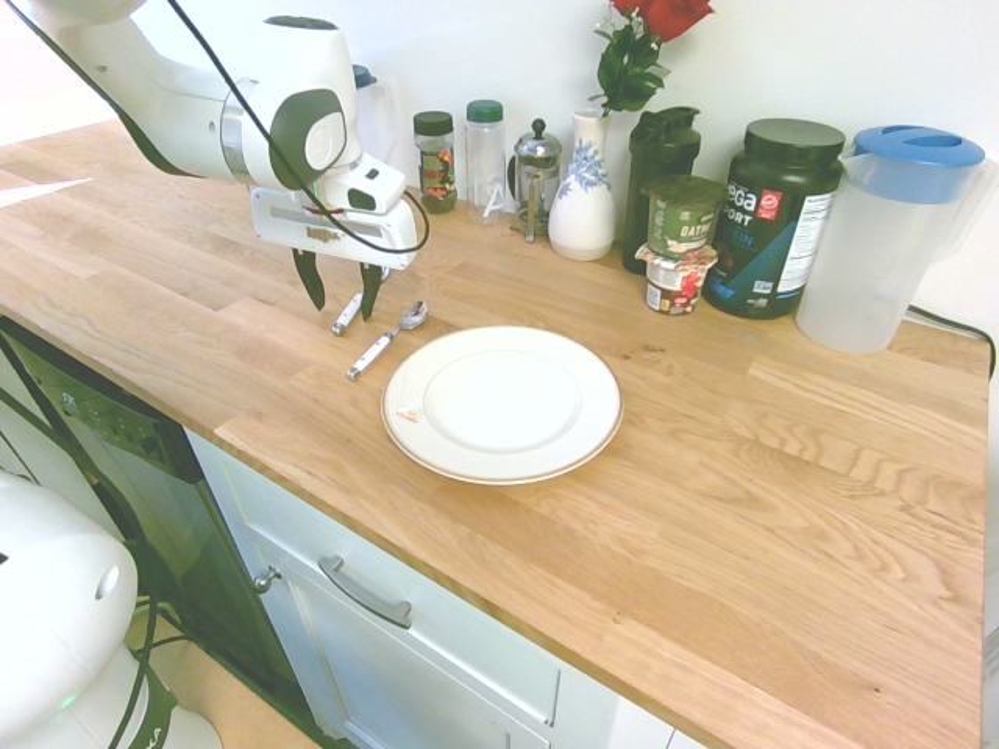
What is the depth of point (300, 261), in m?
0.767
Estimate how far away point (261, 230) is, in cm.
74.2
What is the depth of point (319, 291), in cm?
80.3
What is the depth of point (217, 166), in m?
0.551
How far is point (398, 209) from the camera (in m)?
0.688
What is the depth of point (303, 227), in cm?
72.0
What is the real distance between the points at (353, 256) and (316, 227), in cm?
5.3
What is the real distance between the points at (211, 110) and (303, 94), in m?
0.078
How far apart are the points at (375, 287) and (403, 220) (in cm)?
11.2
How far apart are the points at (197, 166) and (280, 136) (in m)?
0.095
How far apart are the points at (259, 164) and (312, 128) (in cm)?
5.6
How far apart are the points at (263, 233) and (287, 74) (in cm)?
24.5
